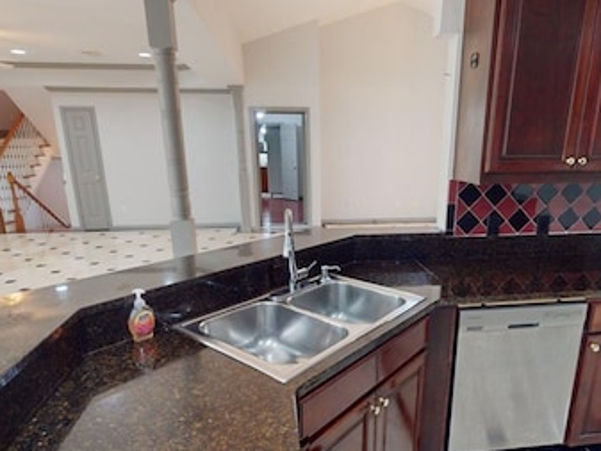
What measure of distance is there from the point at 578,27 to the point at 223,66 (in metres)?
4.16

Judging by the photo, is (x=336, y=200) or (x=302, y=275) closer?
(x=302, y=275)

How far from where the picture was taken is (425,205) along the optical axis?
7.30 m

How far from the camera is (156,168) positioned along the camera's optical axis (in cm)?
760

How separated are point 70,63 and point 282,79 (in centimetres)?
297

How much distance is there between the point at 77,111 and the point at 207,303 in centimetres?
680

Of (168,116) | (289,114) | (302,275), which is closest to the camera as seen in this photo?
(302,275)

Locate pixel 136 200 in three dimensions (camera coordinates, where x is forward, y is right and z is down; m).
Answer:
(7.73, -2.68, -0.38)

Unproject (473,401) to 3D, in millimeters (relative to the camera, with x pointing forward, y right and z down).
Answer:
(1925, 803, 817)

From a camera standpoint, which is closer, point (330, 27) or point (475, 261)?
point (475, 261)

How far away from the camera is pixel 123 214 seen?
7781 mm

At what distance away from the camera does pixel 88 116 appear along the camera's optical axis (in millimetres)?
7461

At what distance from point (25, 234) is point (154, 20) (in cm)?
630

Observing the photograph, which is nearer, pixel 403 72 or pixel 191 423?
pixel 191 423

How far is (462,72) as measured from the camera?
2207mm

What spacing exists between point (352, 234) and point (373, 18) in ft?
18.1

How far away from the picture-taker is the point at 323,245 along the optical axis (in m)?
2.16

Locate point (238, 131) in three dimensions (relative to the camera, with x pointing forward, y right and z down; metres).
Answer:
(6.75, -0.87, -1.36)

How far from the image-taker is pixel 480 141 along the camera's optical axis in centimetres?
199

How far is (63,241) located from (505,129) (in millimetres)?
6970

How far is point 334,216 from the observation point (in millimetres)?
7326

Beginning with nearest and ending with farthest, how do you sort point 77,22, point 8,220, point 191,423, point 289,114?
point 191,423 < point 77,22 < point 289,114 < point 8,220

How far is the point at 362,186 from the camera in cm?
725
